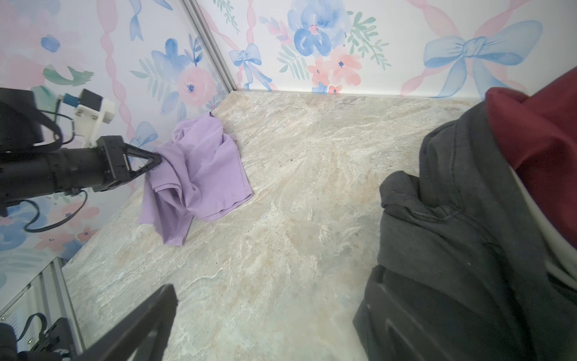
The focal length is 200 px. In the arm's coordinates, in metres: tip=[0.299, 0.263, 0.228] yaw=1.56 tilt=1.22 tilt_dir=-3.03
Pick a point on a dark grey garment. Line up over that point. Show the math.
Dark grey garment: pixel (463, 246)
Spot straight below the gripper: (329, 344)
Error right in the image ≈ 0.135 m
Error up in the image ≈ 0.049 m
Image right, in the arm's axes = (cos(yaw), sin(yaw)) = (cos(1.56), sin(1.56)) = (0.011, 1.000)
Image up, in the arm's axes = (-sin(yaw), cos(yaw)) = (-1.000, 0.011)
Move = error right × image right + error up × image up = 0.135 × (0.011, 1.000) + 0.049 × (-1.000, 0.011) = (-0.048, 0.136) m
Goal = tip + move = (0.299, 0.263) + (-0.048, 0.136) = (0.251, 0.399) m
Distance to move = √((-0.048)² + 0.136²) = 0.144 m
Lined up to begin with (within 0.02 m)? 0.144 ≥ 0.02, so no
